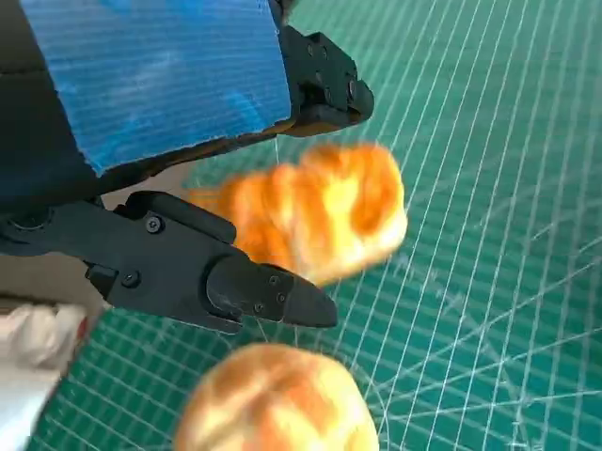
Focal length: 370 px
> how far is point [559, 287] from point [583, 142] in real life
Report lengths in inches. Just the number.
3.4
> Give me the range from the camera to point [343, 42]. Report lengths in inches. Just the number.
10.6
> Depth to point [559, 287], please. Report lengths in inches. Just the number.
6.6
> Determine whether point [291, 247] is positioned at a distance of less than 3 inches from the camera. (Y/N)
N
